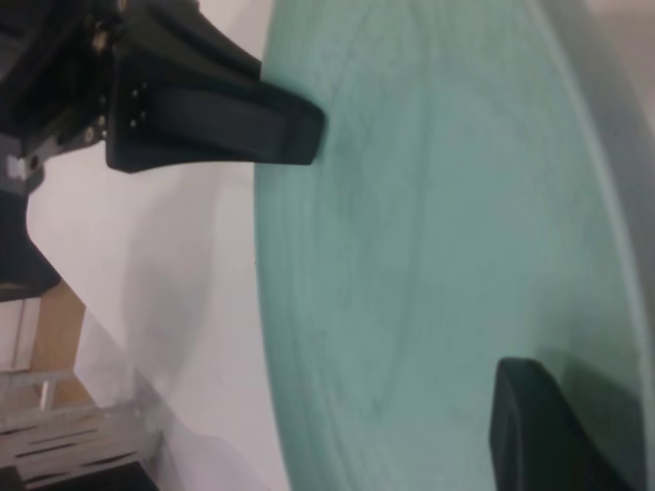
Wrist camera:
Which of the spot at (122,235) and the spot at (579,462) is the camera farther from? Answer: spot at (122,235)
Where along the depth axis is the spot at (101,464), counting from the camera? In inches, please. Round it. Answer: 23
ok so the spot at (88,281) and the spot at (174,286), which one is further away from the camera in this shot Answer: spot at (88,281)
